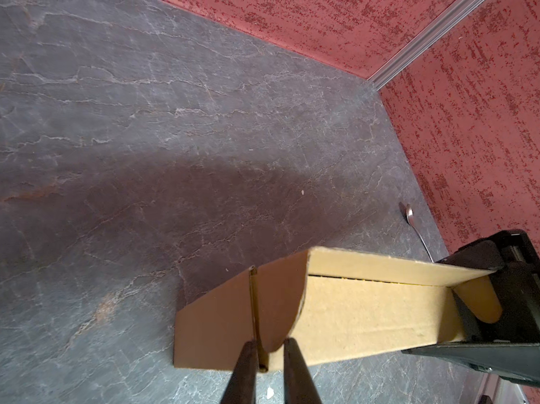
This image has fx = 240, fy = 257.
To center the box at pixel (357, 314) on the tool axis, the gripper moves 0.051 meters to the right and 0.023 meters down.
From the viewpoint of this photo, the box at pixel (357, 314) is 0.140 meters away.
